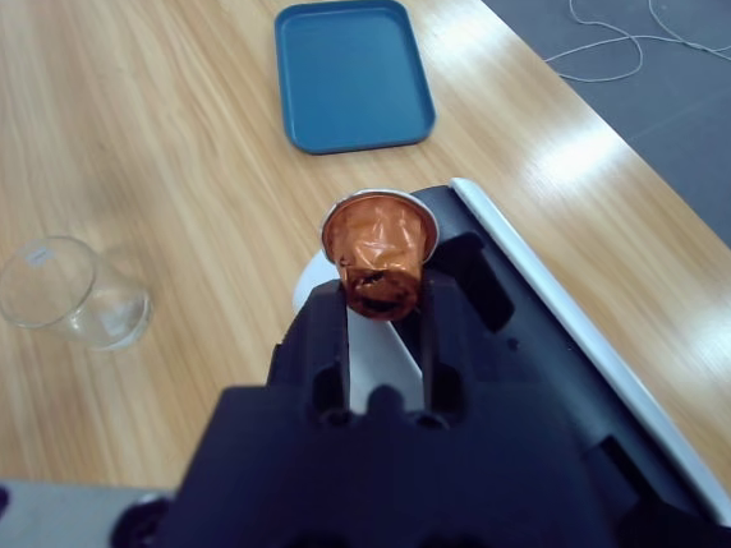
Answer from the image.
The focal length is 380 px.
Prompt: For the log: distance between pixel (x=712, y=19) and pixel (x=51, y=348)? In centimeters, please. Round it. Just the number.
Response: 269

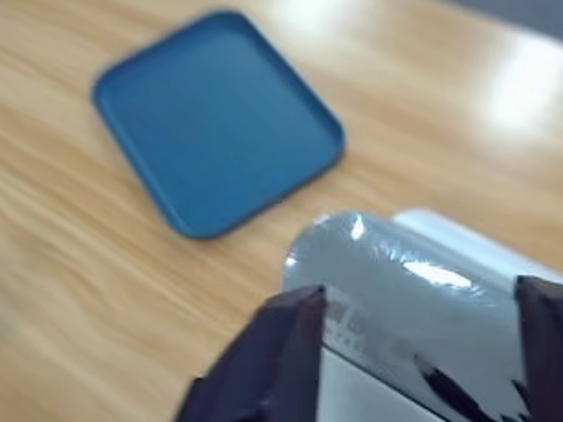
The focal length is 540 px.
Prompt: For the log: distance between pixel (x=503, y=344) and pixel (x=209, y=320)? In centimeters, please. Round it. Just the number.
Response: 33

